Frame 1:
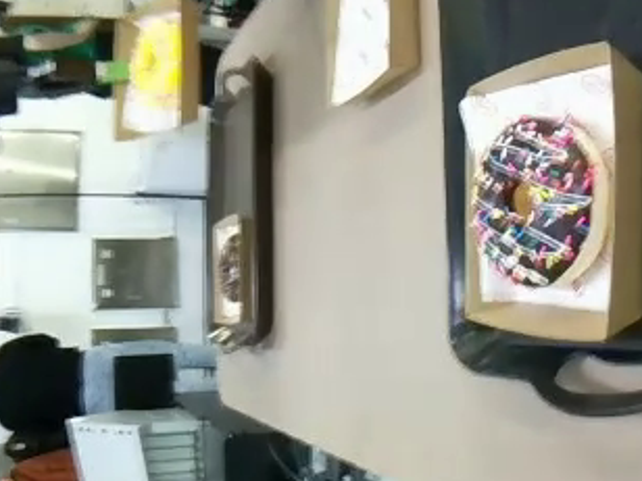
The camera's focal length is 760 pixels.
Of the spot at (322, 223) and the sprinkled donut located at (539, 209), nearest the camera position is the sprinkled donut located at (539, 209).
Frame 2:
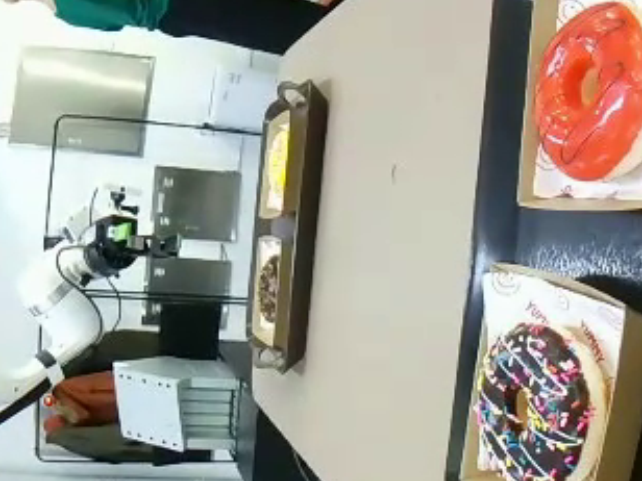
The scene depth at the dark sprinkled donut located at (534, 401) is 377 mm.
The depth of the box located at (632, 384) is 336 mm.
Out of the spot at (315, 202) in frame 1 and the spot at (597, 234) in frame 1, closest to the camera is the spot at (597, 234) in frame 1.
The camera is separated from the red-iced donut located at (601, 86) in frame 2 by 357 mm.
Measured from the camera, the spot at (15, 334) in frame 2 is 4318 mm away.
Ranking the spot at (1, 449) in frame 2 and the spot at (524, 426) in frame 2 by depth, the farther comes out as the spot at (1, 449) in frame 2.
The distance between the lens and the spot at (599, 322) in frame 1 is 346 mm.
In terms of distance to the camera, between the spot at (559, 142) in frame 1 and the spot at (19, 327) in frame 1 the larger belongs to the spot at (19, 327) in frame 1.
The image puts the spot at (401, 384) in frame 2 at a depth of 659 mm.
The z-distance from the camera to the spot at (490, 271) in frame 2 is 442 mm.
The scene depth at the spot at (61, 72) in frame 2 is 4299 mm.
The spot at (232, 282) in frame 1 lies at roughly 1004 mm from the camera.
